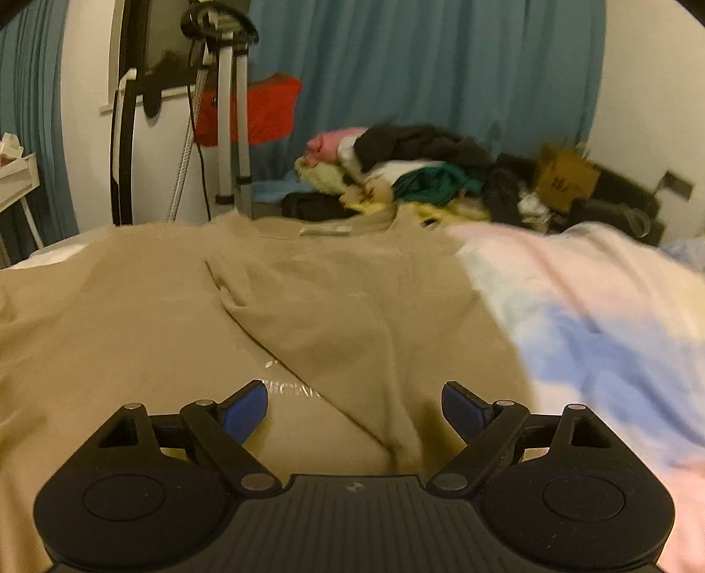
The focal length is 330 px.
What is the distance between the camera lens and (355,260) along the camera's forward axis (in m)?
0.274

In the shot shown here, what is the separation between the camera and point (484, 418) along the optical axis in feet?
0.325

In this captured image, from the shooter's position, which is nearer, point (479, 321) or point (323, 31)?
point (479, 321)

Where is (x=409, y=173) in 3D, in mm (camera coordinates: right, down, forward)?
(153, -377, 877)

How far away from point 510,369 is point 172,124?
1.508 m

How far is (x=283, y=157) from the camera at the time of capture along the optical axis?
117.9cm

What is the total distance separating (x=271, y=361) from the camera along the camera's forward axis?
0.682 ft

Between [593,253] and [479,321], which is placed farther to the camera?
[593,253]

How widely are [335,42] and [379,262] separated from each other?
1.179 meters

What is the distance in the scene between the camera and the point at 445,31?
935mm

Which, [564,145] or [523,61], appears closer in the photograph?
[523,61]

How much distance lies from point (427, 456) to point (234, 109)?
39.15 inches

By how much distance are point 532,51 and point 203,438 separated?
1.681 meters

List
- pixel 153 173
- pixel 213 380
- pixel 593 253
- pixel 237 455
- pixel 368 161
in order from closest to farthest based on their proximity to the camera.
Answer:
pixel 237 455 → pixel 213 380 → pixel 593 253 → pixel 368 161 → pixel 153 173

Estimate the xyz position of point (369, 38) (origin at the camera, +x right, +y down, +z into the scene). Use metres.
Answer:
(0.056, -1.038, 0.965)

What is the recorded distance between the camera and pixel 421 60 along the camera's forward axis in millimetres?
1022

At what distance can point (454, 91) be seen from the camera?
43.65 inches

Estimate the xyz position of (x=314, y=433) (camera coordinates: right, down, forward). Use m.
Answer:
(-0.022, 0.070, 0.170)

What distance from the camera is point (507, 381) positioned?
0.627ft

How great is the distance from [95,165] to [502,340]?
6.108ft

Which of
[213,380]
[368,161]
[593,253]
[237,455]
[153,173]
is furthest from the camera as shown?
[153,173]

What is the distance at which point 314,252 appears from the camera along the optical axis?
0.292 meters

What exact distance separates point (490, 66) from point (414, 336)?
1.384 m
